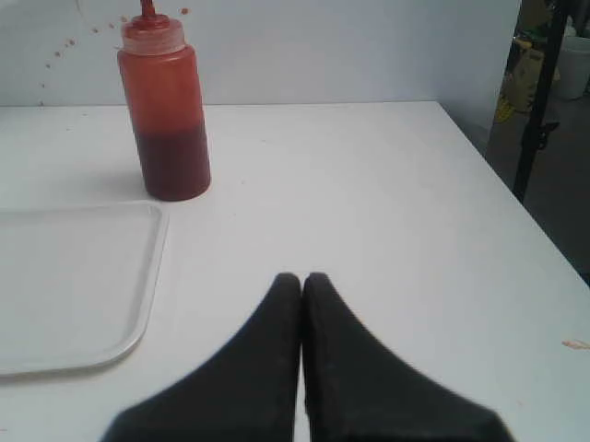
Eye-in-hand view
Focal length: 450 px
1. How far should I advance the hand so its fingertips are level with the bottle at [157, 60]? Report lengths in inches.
13.3
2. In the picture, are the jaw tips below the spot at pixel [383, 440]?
no
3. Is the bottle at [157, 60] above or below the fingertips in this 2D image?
above
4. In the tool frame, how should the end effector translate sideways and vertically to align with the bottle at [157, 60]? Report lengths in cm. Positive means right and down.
[-12.3, -5.0]
